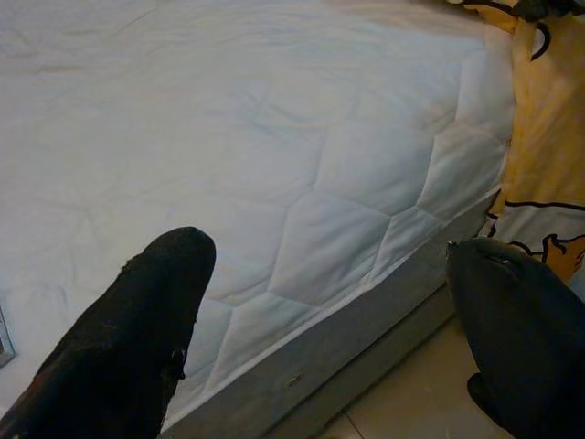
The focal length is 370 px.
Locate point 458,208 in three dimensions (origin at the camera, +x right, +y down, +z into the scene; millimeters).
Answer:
(196, -15, 455)

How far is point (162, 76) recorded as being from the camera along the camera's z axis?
0.572 m

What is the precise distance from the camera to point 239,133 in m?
0.459

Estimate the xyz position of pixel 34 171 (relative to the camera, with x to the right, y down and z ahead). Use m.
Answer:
(-0.353, -0.066, 0.501)

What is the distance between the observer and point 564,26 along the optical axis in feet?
1.347

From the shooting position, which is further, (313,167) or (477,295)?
(313,167)

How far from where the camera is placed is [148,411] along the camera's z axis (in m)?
0.068

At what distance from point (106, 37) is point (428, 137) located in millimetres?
626

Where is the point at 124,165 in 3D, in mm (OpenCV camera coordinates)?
(-216, -69, 470)

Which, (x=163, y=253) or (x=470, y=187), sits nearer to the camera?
(x=163, y=253)

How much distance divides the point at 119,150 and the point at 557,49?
0.536m

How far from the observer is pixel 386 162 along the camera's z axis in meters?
0.410

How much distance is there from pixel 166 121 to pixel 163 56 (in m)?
0.173

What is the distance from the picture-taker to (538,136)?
447 millimetres

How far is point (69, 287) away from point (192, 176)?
0.172 meters

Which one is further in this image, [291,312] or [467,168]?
[467,168]

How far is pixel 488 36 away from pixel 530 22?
5.4 cm

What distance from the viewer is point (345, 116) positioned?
440 mm

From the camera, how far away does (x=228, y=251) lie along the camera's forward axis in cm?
37.8

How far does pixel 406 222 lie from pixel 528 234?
0.241 m

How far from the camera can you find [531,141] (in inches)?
17.68

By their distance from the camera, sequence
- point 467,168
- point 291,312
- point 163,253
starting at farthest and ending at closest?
point 467,168
point 291,312
point 163,253

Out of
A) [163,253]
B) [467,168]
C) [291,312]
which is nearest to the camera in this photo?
[163,253]
